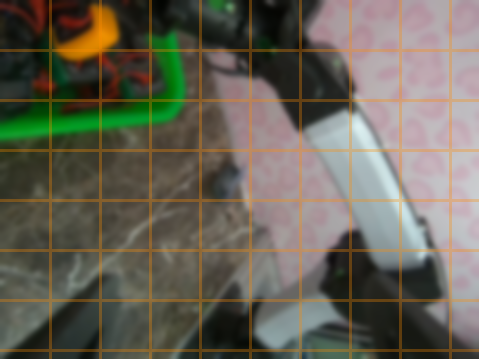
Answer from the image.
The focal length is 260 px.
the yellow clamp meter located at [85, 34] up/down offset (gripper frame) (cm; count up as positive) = 6
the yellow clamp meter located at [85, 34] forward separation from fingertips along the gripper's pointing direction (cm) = 22
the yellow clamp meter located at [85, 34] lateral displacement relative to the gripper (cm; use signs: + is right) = -16
